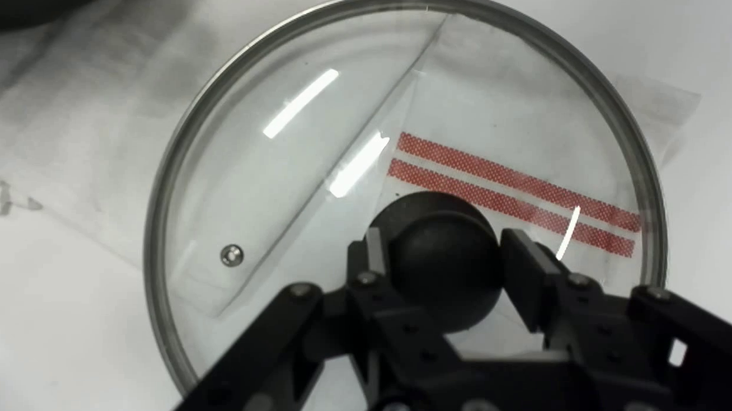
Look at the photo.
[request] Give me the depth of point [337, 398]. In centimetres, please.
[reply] Approx. 22.8 cm.
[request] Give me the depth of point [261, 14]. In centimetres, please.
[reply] Approx. 22.4 cm.
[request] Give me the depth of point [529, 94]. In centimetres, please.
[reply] Approx. 23.6 cm.
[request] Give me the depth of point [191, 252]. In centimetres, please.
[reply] Approx. 22.2 cm.
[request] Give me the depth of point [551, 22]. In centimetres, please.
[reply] Approx. 23.7 cm.
